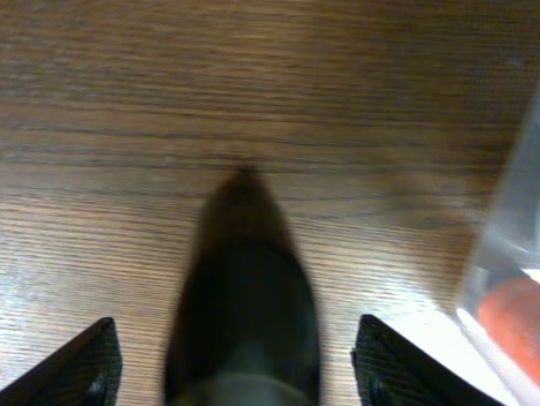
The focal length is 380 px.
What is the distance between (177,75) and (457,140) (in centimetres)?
9.7

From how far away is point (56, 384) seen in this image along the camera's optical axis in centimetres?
6.1

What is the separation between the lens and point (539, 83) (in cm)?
13.0

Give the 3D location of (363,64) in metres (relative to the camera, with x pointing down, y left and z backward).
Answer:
(-0.045, -0.030, -0.123)

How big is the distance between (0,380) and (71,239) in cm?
7.6

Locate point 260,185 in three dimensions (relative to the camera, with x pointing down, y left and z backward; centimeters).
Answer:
(-0.6, 0.3, -13.2)

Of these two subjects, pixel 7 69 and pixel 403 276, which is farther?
pixel 403 276

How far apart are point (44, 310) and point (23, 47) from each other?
97 mm

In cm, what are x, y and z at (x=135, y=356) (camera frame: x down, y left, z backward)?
(6.4, 5.6, -15.0)

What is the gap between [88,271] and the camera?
13.7cm

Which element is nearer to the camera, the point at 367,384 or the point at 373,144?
the point at 367,384

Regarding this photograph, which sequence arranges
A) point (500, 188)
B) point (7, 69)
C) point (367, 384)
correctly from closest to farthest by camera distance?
1. point (367, 384)
2. point (7, 69)
3. point (500, 188)

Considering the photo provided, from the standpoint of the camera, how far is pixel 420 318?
154mm

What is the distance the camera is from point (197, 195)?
0.132 meters

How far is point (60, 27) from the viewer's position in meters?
0.112

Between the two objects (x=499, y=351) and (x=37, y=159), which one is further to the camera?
(x=499, y=351)

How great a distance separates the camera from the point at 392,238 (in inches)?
5.62

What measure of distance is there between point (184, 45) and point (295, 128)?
1.76 inches

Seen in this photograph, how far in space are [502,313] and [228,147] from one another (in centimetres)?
12.0

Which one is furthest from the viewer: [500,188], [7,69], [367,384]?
[500,188]

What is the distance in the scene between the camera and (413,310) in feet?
0.502

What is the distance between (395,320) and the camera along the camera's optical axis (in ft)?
0.505

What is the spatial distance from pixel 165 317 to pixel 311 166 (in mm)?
82
